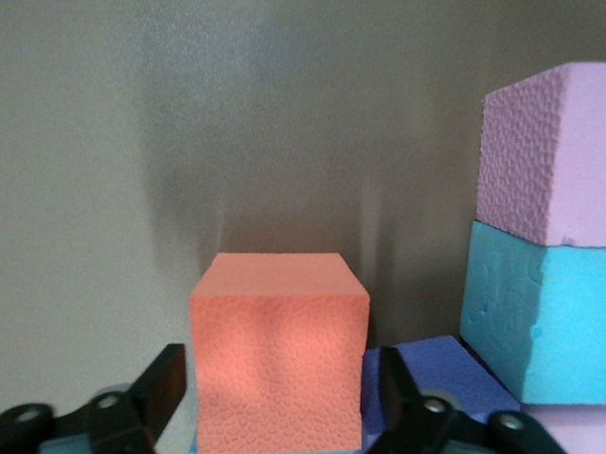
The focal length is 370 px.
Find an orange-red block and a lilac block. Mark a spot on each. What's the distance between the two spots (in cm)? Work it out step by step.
Orange-red block: at (280, 319), depth ≈ 12.1 cm
Lilac block: at (542, 183), depth ≈ 12.7 cm
Offset across the image ≈ 10.2 cm
Depth offset = 12.7 - 12.1 = 0.6 cm
Total distance = √(offset across the image² + depth offset²) = √(10.2² + 0.6²) = 10.2 cm
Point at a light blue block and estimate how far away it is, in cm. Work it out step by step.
Pixel: (533, 317)
Edge pixels: (533, 244), (533, 403)
Apparent span = 403 - 244 = 159 px
Actual span ≈ 6.0 cm
Distance = focal length × actual span / apparent span = 370 × 6.0 / 159 = 14.0 cm
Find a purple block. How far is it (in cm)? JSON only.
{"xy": [438, 363], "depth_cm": 17.1}
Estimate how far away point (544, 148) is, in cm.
12.5
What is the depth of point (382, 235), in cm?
18.0
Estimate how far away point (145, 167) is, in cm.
16.6
